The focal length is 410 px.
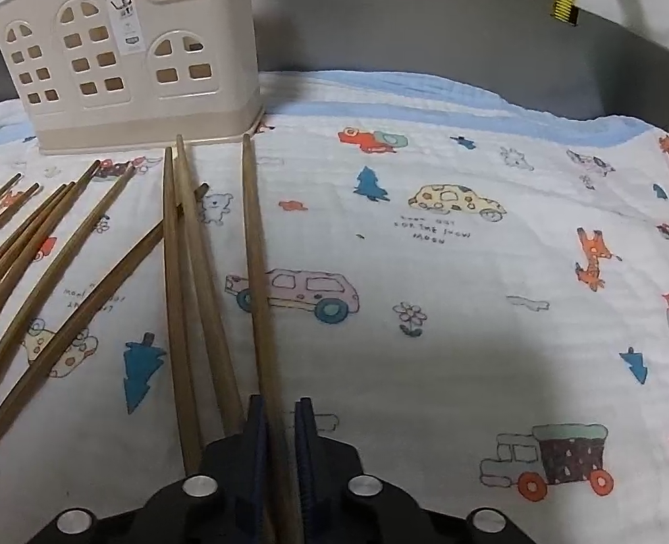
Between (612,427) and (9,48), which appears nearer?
(612,427)

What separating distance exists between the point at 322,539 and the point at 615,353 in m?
0.157

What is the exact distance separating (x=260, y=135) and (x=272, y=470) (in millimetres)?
219

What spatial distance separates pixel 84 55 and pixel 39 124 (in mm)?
87

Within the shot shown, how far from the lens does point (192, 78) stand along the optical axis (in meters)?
0.225

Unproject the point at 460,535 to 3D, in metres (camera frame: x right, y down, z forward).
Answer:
(0.027, 0.051, 0.066)

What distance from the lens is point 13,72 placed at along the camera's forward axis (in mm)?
210

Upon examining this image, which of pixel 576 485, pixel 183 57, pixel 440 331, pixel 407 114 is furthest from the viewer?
pixel 407 114

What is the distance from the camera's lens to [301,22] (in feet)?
0.984

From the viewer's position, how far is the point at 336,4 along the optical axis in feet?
0.947

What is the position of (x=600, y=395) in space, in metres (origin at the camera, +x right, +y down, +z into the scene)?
(0.113, 0.047, 0.136)

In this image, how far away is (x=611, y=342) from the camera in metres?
0.154

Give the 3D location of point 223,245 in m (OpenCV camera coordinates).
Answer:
(-0.052, -0.013, 0.186)

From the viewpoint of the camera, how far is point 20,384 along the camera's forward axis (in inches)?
4.86

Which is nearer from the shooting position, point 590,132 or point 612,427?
point 612,427

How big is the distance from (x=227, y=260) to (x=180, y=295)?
2.9 cm

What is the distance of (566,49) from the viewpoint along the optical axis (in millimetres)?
297

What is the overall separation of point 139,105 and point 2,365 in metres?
0.186

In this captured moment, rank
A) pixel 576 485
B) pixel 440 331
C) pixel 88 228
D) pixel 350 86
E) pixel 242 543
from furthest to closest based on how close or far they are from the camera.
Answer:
1. pixel 350 86
2. pixel 88 228
3. pixel 440 331
4. pixel 576 485
5. pixel 242 543

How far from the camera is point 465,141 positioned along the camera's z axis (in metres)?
0.268

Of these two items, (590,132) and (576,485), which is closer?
(576,485)

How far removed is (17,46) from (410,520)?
1.129 feet

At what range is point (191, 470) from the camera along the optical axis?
0.111 meters
